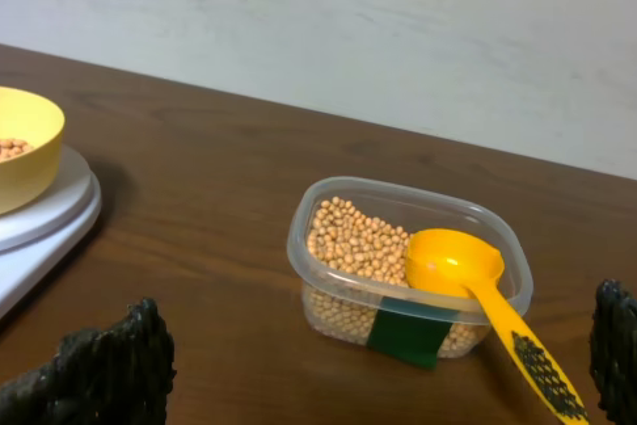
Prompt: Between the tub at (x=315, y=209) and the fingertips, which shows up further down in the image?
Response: The fingertips are further down in the image.

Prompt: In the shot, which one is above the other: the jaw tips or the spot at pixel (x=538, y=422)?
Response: In the shot, the jaw tips are above the spot at pixel (x=538, y=422).

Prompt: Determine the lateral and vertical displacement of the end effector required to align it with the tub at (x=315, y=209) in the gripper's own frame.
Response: It's 4.0 cm to the left and 6.8 cm down.

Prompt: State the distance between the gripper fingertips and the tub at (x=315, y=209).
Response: Distance is 21.0 cm.

